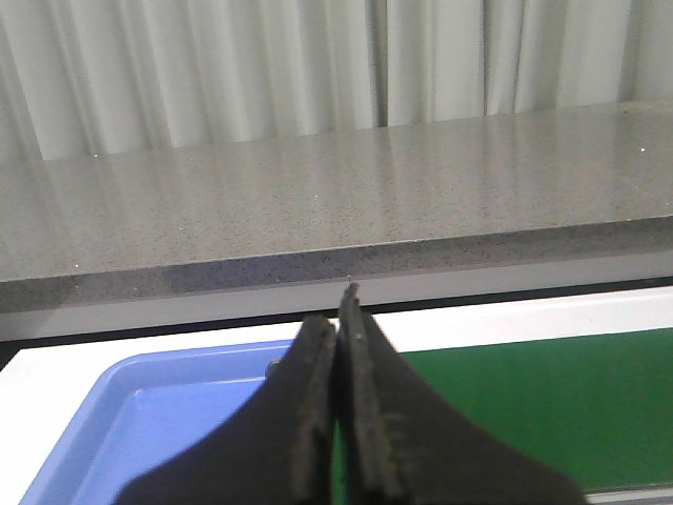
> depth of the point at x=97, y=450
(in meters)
0.468 meters
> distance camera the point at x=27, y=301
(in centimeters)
62.3 centimeters
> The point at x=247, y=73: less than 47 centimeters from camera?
No
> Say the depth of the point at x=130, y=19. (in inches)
44.1 inches
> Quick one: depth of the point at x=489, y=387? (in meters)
0.400 meters
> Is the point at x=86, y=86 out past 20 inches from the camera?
Yes
